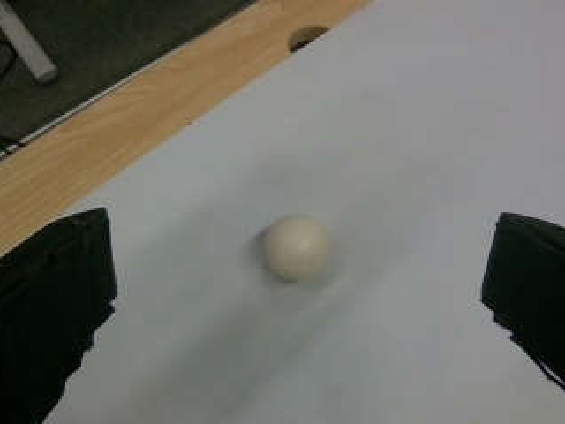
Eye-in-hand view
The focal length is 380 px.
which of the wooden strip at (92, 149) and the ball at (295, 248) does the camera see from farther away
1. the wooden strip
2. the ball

1.

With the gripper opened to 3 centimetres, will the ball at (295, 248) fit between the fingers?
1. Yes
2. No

2.

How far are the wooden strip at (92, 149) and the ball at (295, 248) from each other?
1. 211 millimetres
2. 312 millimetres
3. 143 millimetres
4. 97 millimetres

1.

